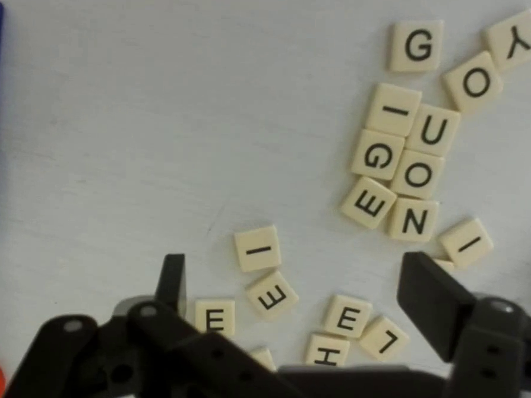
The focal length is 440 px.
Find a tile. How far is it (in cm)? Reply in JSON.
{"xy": [394, 104], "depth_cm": 17.5}
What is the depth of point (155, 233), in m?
0.193
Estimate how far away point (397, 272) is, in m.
0.201
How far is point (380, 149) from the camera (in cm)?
18.0
